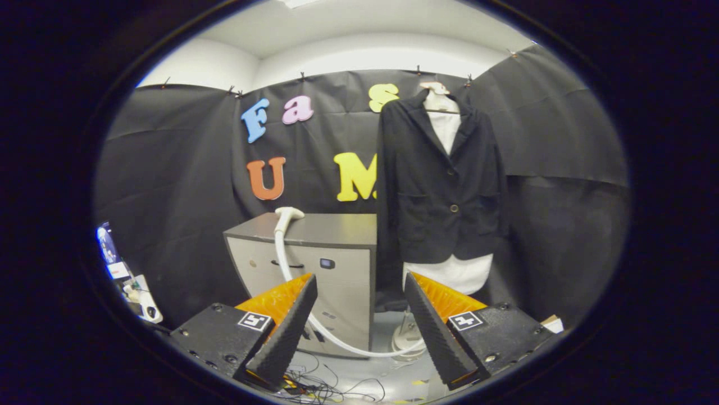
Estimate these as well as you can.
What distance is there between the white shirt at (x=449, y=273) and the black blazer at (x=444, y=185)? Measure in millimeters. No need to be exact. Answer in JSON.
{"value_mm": 322}
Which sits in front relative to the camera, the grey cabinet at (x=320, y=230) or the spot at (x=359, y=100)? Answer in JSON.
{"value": "grey cabinet at (x=320, y=230)"}
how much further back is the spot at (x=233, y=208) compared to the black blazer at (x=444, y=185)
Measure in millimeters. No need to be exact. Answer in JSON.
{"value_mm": 507}
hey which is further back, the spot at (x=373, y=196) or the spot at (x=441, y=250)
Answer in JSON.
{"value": "spot at (x=373, y=196)"}
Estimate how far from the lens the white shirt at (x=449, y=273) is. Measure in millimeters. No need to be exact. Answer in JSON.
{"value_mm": 506}
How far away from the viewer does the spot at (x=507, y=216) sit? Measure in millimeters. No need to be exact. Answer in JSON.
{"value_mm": 490}
